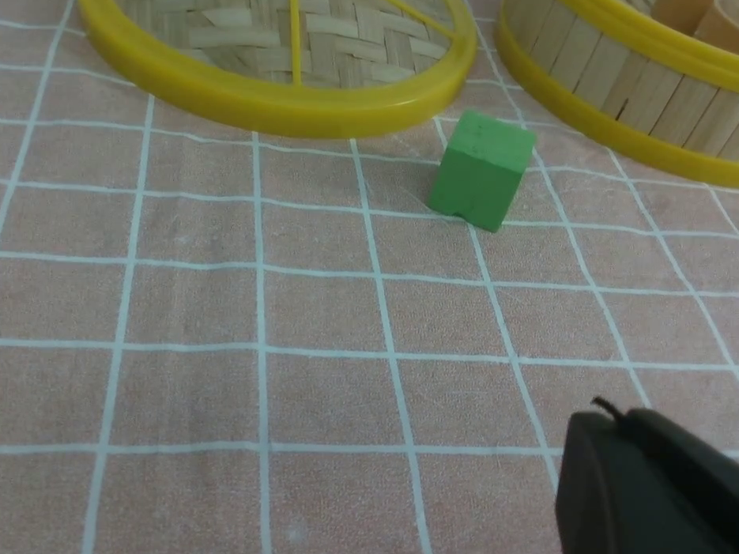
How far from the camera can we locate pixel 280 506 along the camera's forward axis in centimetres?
21.0

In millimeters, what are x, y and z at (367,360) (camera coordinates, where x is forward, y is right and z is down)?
(256, -1, 30)

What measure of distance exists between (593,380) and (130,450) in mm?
169

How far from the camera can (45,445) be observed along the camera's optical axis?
0.21 m

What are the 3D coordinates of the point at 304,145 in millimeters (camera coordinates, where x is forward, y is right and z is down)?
(340, -31, -63)

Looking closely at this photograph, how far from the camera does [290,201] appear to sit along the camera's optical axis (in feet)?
1.01

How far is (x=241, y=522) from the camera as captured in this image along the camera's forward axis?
204 millimetres

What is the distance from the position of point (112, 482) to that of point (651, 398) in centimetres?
19.5

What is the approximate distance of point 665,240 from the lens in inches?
13.75

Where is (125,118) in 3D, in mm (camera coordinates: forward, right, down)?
(323, -112, -72)

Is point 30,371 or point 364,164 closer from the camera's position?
point 30,371

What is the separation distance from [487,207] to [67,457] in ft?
0.65

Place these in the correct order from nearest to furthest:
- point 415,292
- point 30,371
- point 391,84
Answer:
point 30,371 < point 415,292 < point 391,84

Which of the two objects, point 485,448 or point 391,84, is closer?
point 485,448

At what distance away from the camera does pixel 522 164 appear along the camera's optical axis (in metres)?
0.31

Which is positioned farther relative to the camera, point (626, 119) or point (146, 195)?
point (626, 119)

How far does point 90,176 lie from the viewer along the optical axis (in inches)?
11.47

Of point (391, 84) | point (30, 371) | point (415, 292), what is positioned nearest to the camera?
point (30, 371)

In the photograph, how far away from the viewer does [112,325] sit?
0.793ft

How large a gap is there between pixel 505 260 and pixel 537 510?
0.382ft

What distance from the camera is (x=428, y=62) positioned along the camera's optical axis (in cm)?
38.0

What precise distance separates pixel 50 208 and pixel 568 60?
0.904 ft

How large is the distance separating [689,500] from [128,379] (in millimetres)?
180
